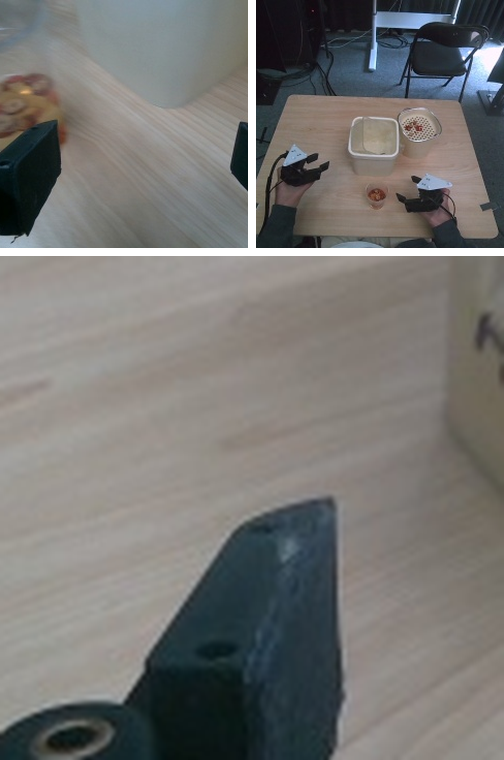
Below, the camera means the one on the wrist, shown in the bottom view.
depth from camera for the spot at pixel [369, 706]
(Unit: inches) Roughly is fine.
About 9 inches
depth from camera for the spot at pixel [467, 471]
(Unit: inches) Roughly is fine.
About 11 inches
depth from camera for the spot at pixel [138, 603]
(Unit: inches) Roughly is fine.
About 10 inches
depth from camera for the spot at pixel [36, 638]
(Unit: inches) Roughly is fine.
About 10 inches
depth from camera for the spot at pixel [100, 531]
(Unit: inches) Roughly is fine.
About 11 inches
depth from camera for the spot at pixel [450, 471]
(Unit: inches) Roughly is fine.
About 11 inches
